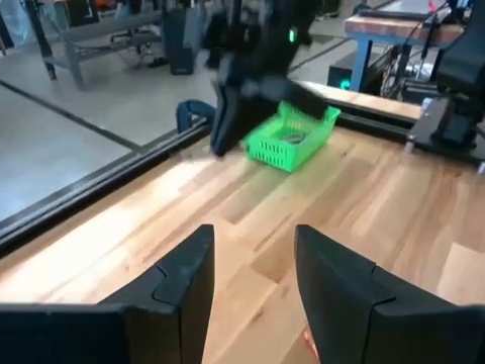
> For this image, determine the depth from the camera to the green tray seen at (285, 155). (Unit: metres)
approximately 0.487 meters
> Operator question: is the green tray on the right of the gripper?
yes
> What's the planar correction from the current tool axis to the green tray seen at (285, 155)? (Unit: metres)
right 0.073 meters, down 0.070 meters
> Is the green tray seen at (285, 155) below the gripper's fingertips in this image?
no
